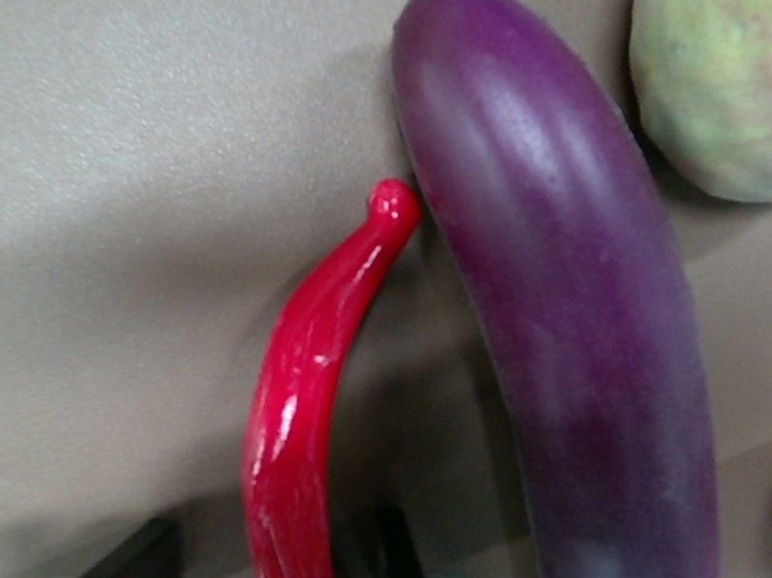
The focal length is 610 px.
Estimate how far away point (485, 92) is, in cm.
10.6
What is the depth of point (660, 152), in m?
0.14
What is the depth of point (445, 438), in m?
0.15
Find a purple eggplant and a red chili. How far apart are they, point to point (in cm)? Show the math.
Purple eggplant: pixel (532, 174), depth ≈ 10.6 cm
Red chili: pixel (286, 442), depth ≈ 12.1 cm
Difference across the image ≈ 6.6 cm
Depth difference = 12.1 − 10.6 = 1.5 cm
Distance = √(difference across the image² + depth difference²) = √(6.6² + 1.5²) = 6.8 cm
